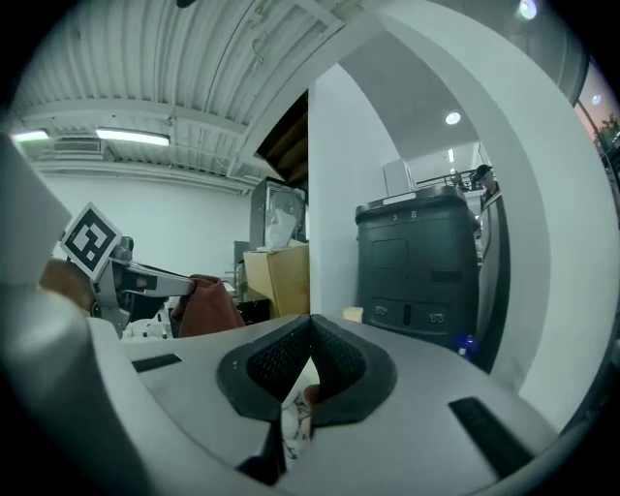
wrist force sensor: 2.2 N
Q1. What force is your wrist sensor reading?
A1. My wrist force sensor reads 2.2 N.

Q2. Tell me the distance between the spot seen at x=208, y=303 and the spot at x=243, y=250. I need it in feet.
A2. 10.2 feet

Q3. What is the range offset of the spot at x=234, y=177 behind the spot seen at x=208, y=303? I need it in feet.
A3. 7.9 feet

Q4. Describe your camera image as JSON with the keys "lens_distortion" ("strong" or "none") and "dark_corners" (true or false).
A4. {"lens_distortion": "strong", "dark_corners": true}

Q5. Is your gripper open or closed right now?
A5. Closed, or nearly so

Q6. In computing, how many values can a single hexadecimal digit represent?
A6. Sixteen

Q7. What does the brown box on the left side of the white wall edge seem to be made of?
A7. Cardboard

